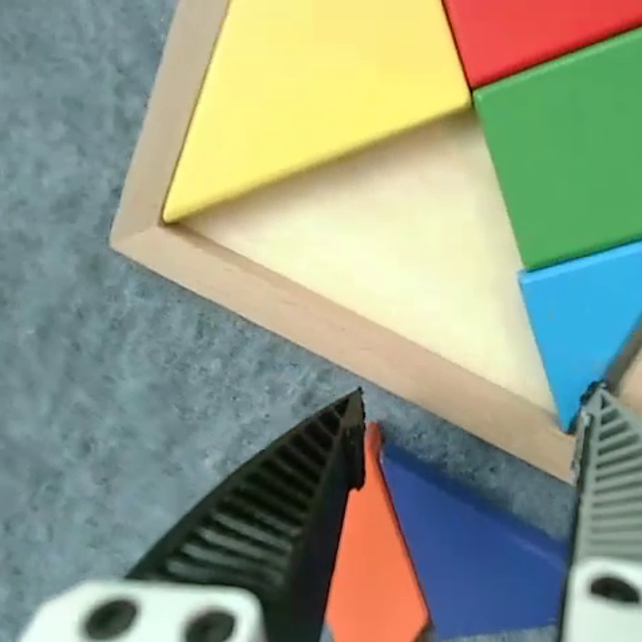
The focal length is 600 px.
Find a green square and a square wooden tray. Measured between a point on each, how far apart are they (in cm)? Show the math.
Green square: at (595, 137), depth ≈ 10.5 cm
Square wooden tray: at (337, 257), depth ≈ 12.9 cm
Offset in the image plane ≈ 5.1 cm
Depth offset = 12.9 - 10.5 = 2.4 cm
Total distance = √(offset in the image plane² + depth offset²) = √(5.1² + 2.4²) = 5.6 cm
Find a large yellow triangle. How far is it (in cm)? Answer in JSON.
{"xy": [313, 79], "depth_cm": 11.3}
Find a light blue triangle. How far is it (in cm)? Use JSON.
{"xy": [587, 304], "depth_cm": 11.5}
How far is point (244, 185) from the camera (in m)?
0.122
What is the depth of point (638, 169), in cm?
10.5
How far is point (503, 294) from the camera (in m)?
0.124
